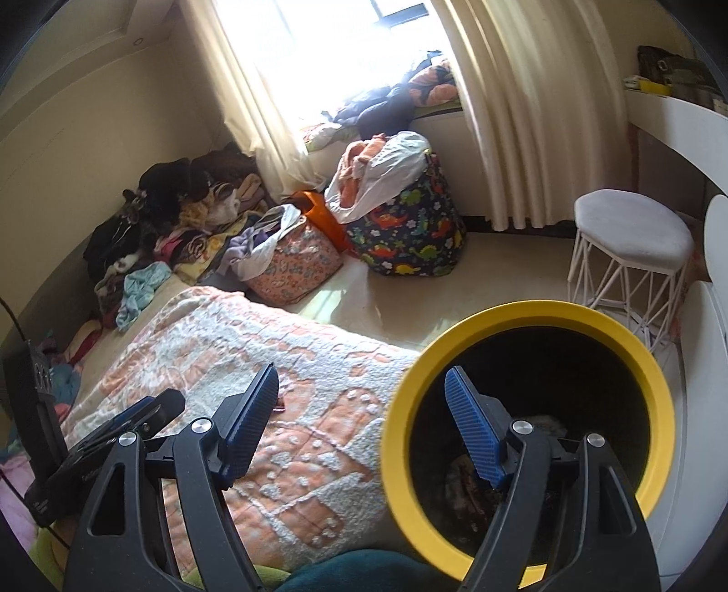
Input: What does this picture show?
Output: It shows a cluttered bedroom with heaps of clothes, full bags and a yellow-rimmed container, seen from behind a pair of dark grippers.
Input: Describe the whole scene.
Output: A sunlit bedroom has a bed with a patterned orange and white cover, and clothes are piled along the wall and on the windowsill. Stuffed patterned bags sit below the window between cream curtains, and a stool with a pale seat stands on the right. In the foreground, dark gripper fingers reach toward the bed and a black container with a yellow rim.
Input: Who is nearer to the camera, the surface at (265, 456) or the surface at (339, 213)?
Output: That's the surface at (265, 456).
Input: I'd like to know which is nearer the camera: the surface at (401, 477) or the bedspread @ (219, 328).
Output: The surface at (401, 477) is in front.
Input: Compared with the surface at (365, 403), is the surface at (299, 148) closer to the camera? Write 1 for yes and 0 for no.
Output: 0
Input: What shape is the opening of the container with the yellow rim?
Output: Round
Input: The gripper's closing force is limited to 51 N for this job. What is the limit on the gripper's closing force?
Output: The closing force is limited to 51 N.
